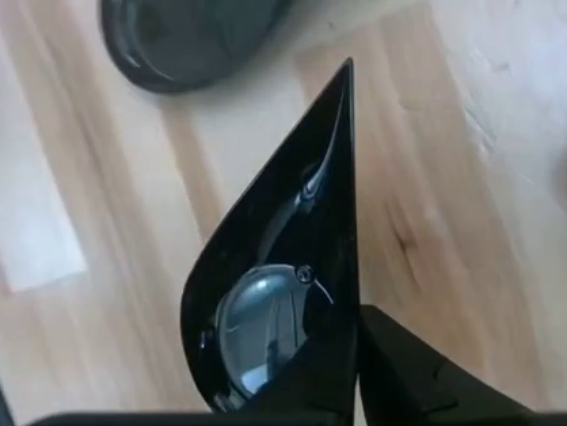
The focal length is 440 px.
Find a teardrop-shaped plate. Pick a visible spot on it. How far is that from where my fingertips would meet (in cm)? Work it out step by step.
Where the fingertips would meet: at (355, 321), depth ≈ 10.9 cm
Teardrop-shaped plate: at (276, 270), depth ≈ 10.8 cm
Ahead = object depth − fingertip depth = 10.8 − 10.9 = -0.1 cm
Right of the fingertips ≈ -2.0 cm
Down from the fingertips ≈ -1.3 cm
Straight-line distance = √(ahead² + right² + down²) = √((-0.1)² + (-2.0)² + (-1.3)²) = 2.4 cm
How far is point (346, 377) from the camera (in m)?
0.068
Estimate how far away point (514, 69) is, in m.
0.111
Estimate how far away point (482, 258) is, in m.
0.121
